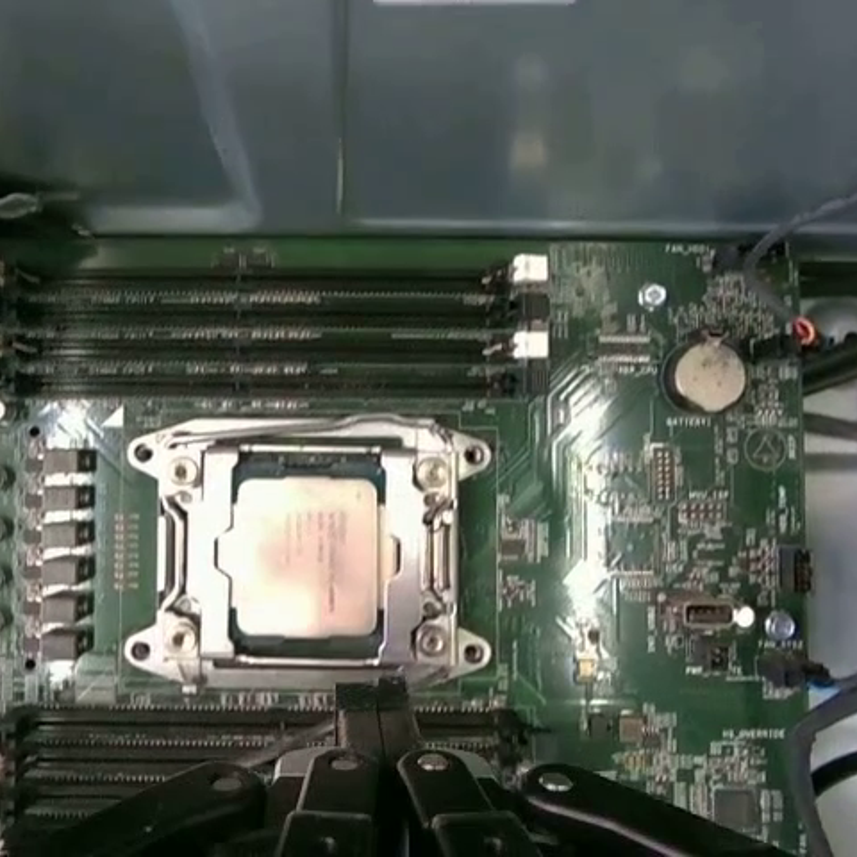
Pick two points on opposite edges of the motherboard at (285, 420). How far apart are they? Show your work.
True span ≈ 13.9 cm
Opposite edges: (284, 239), (288, 734)
Span in the image = sqrt((288 - 284)^2 + (734 - 239)^2) = 495 px
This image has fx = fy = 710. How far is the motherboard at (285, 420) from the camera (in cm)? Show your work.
Depth = focal length * true span / span in the image = 710 * 13.9 / 495 = 19.9 cm
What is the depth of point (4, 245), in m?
0.204
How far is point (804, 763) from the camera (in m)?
0.191
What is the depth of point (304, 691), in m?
0.198
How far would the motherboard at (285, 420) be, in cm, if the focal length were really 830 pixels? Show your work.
Depth = focal length * true span / span in the image = 830 * 13.9 / 495 = 23.3 cm
